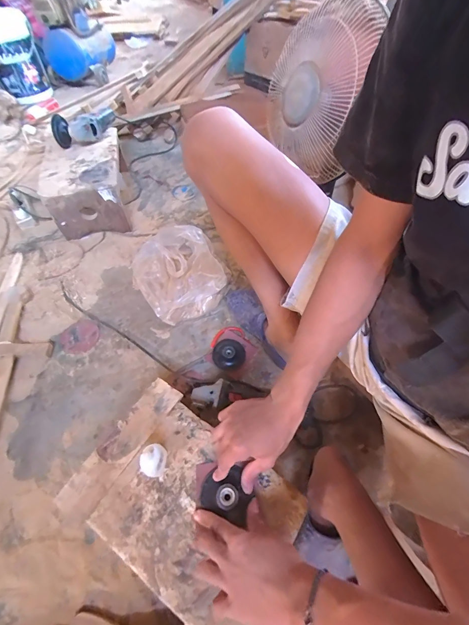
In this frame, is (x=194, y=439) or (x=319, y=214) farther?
(x=194, y=439)

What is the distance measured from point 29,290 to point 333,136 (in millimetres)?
879

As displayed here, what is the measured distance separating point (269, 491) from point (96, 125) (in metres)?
1.139

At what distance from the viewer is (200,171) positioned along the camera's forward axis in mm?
431

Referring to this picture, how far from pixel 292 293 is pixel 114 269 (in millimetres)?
632

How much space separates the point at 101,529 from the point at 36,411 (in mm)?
367

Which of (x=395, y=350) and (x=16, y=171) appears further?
(x=16, y=171)

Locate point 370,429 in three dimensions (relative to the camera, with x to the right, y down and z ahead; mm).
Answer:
(312, 267, 683)

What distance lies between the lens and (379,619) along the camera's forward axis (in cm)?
25.0

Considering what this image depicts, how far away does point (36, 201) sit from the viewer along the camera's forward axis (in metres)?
1.055

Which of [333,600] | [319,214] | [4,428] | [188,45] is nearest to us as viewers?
[333,600]

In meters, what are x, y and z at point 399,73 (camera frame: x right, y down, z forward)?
(0.129, -0.188, 0.220)

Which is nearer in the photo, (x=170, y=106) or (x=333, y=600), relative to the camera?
(x=333, y=600)

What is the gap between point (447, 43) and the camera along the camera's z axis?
0.178 meters

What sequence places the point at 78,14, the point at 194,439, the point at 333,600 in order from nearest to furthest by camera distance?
the point at 333,600
the point at 194,439
the point at 78,14

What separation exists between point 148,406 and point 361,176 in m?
0.479

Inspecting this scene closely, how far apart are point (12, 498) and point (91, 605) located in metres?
0.247

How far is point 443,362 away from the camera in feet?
1.018

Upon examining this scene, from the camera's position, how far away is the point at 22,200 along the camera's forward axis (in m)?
1.027

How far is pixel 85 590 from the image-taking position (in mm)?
524

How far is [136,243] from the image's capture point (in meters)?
0.983

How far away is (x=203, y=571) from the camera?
37.1cm

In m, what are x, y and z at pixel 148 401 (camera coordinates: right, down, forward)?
(-0.157, 0.159, 0.532)
